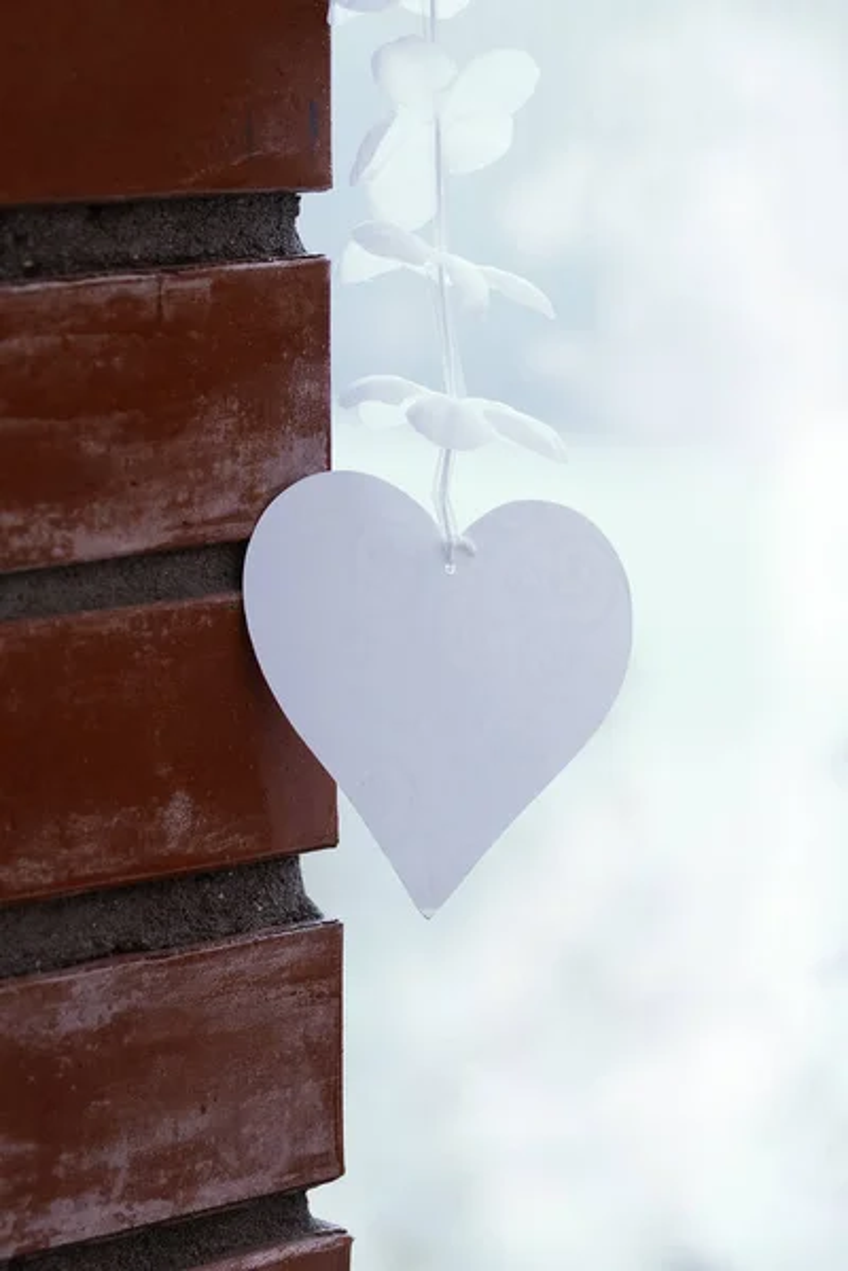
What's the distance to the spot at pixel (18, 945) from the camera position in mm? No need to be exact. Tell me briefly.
I'd estimate 601 mm.
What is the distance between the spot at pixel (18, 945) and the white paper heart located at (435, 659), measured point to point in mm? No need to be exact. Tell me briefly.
About 109 mm apart.
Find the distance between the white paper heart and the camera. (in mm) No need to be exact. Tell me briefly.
607 mm from the camera.
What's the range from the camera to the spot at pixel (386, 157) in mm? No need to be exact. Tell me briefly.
606 mm from the camera.
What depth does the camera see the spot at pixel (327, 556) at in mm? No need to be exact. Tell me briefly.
About 601 mm.
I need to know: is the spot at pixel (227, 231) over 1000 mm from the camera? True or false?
False.
